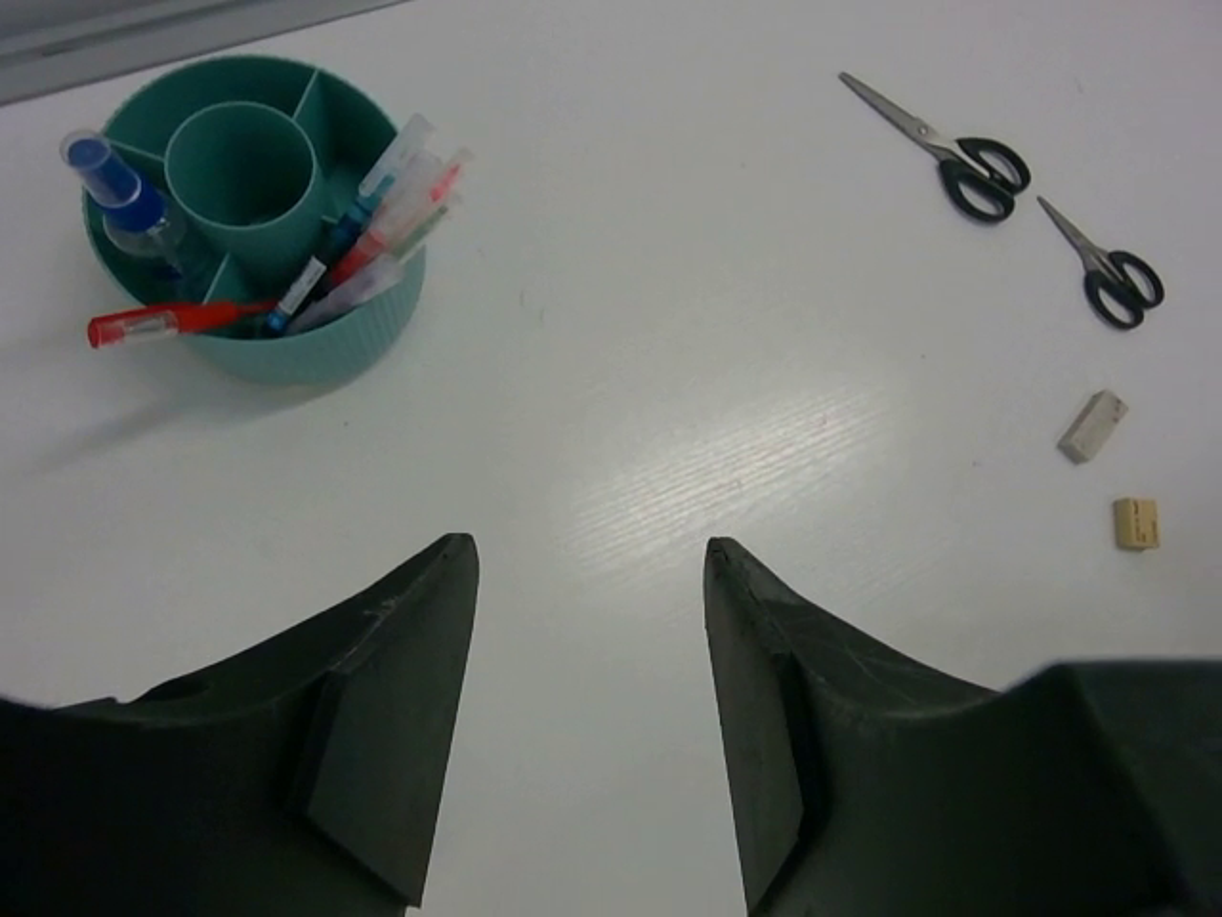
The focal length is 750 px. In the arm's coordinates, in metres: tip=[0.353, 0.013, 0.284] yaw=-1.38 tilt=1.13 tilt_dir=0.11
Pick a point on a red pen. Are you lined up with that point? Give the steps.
Red pen: pixel (167, 319)
Going straight down, the gripper lands at: (522, 613)
Gap right in the picture ~ -0.158 m
Gap up in the picture ~ 0.114 m
Picture right, in the arm's axes = (cos(yaw), sin(yaw)) = (cos(-1.38), sin(-1.38)) = (0.190, -0.982)
Picture up, in the arm's axes = (-sin(yaw), cos(yaw)) = (0.982, 0.190)
Move = gap right * picture right + gap up * picture up = -0.158 * (0.190, -0.982) + 0.114 * (0.982, 0.190) = (0.082, 0.177) m
New position = tip + move = (0.353, 0.013) + (0.082, 0.177) = (0.435, 0.190) m
Distance to move = sqrt(0.082**2 + 0.177**2) = 0.195 m
Lined up (within 0.02 m)? 0.195 >= 0.02, so no
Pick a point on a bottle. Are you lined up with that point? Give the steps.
Bottle: pixel (146, 224)
Going straight down, the gripper lands at: (522, 613)
Gap right in the picture ~ -0.167 m
Gap up in the picture ~ 0.152 m
Picture right, in the arm's axes = (cos(yaw), sin(yaw)) = (cos(-1.38), sin(-1.38)) = (0.190, -0.982)
Picture up, in the arm's axes = (-sin(yaw), cos(yaw)) = (0.982, 0.190)
Move = gap right * picture right + gap up * picture up = -0.167 * (0.190, -0.982) + 0.152 * (0.982, 0.190) = (0.118, 0.193) m
New position = tip + move = (0.353, 0.013) + (0.118, 0.193) = (0.471, 0.206) m
Distance to move = sqrt(0.118**2 + 0.193**2) = 0.226 m
Lined up (within 0.02 m)? 0.226 >= 0.02, so no
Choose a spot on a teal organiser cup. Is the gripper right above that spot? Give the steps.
Teal organiser cup: pixel (260, 144)
Going straight down, the gripper lands at: (522, 613)
Gap right in the picture ~ -0.135 m
Gap up in the picture ~ 0.210 m
Picture right, in the arm's axes = (cos(yaw), sin(yaw)) = (cos(-1.38), sin(-1.38)) = (0.190, -0.982)
Picture up, in the arm's axes = (-sin(yaw), cos(yaw)) = (0.982, 0.190)
Move = gap right * picture right + gap up * picture up = -0.135 * (0.190, -0.982) + 0.210 * (0.982, 0.190) = (0.181, 0.172) m
New position = tip + move = (0.353, 0.013) + (0.181, 0.172) = (0.534, 0.185) m
Distance to move = sqrt(0.181**2 + 0.172**2) = 0.250 m
Lined up (within 0.02 m)? 0.250 >= 0.02, so no
